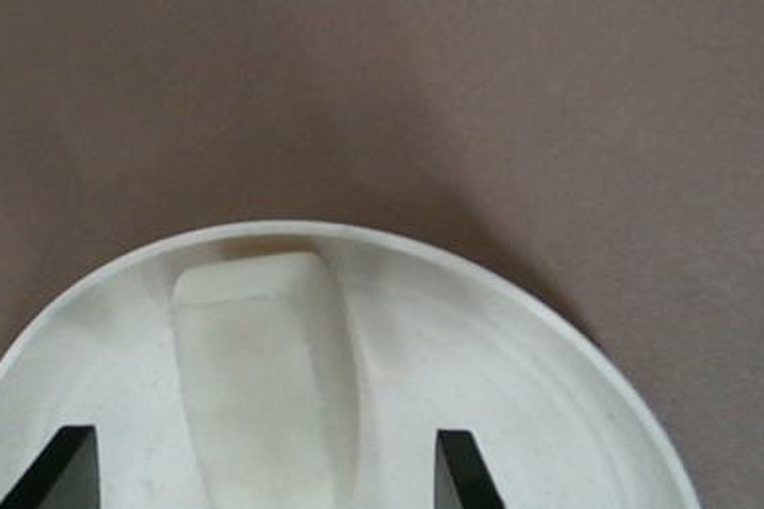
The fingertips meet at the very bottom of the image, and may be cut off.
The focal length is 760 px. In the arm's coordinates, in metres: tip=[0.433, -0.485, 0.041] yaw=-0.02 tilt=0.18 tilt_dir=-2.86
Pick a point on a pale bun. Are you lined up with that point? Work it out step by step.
Pale bun: pixel (266, 384)
Where the gripper would land: (276, 464)
Gap right in the image ~ -0.001 m
Gap up in the image ~ 0.020 m
Image right, in the arm's axes = (cos(yaw), sin(yaw)) = (cos(-0.02), sin(-0.02)) = (1.000, -0.020)
Image up, in the arm's axes = (-sin(yaw), cos(yaw)) = (0.020, 1.000)
Move = gap right * image right + gap up * image up = -0.001 * (1.000, -0.020) + 0.020 * (0.020, 1.000) = (-0.001, 0.020) m
New position = tip + move = (0.433, -0.485) + (-0.001, 0.020) = (0.432, -0.465) m
Distance to move = sqrt((-0.001)**2 + 0.020**2) = 0.02002 m
Lined up (within 0.02 m)? 0.02002 >= 0.02, so no
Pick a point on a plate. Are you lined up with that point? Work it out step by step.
Plate: pixel (523, 362)
Where the gripper would land: (276, 464)
Gap right in the image ~ 0.058 m
Gap up in the image ~ 0.018 m
Image right, in the arm's axes = (cos(yaw), sin(yaw)) = (cos(-0.02), sin(-0.02)) = (1.000, -0.020)
Image up, in the arm's axes = (-sin(yaw), cos(yaw)) = (0.020, 1.000)
Move = gap right * image right + gap up * image up = 0.058 * (1.000, -0.020) + 0.018 * (0.020, 1.000) = (0.058, 0.017) m
New position = tip + move = (0.433, -0.485) + (0.058, 0.017) = (0.491, -0.468) m
Distance to move = sqrt(0.058**2 + 0.017**2) = 0.060 m
Lined up (within 0.02 m)? 0.060 >= 0.02, so no
